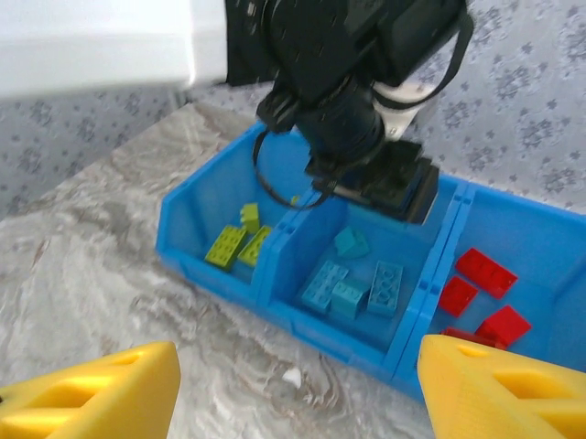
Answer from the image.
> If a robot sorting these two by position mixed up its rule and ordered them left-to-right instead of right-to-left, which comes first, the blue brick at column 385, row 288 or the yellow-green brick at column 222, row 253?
the yellow-green brick
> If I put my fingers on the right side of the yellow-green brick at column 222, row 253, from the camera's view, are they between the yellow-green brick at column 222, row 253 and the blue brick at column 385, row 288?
yes
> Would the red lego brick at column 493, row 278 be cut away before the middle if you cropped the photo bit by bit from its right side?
yes
